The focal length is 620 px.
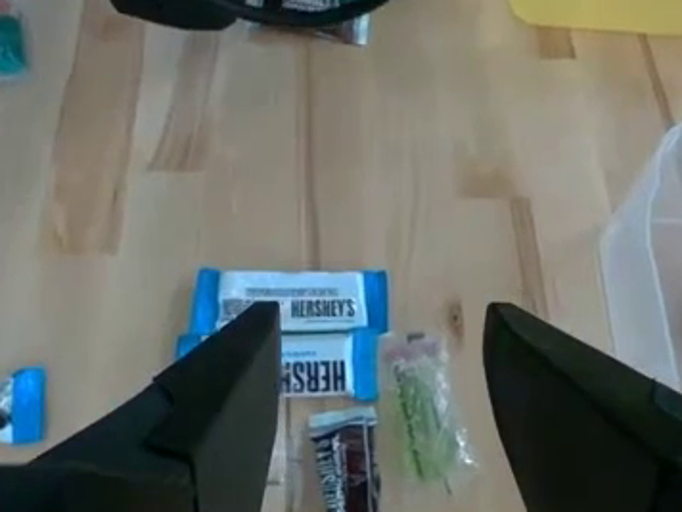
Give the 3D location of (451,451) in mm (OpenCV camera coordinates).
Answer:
(49, 87, 282)

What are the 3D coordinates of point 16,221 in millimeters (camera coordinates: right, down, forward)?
(-169, -18, 323)

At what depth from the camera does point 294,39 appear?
0.374 meters

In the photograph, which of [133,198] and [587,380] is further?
[133,198]

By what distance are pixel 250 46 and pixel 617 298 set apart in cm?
24.9

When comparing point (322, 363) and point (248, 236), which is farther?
point (248, 236)

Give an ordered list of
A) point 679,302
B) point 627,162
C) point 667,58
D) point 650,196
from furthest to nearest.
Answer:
point 667,58 > point 627,162 > point 679,302 > point 650,196

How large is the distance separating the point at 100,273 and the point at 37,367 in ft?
0.173

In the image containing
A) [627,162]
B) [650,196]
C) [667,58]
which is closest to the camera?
[650,196]

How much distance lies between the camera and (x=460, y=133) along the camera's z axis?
0.353m

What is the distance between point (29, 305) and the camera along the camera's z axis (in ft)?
1.005

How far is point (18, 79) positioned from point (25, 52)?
0.064ft

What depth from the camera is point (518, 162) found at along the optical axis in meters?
0.348

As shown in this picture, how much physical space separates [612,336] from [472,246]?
8.2 cm

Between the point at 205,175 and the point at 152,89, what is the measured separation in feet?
0.218

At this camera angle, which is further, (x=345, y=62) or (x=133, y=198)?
(x=345, y=62)

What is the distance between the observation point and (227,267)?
0.317m

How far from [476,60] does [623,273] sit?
153 mm

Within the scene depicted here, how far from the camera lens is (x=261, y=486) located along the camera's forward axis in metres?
0.092

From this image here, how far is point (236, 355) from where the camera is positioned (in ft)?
0.274

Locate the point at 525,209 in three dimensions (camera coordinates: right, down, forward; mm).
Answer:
(100, -25, 336)

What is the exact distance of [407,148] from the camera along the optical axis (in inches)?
13.71

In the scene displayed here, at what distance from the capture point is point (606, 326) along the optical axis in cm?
31.3
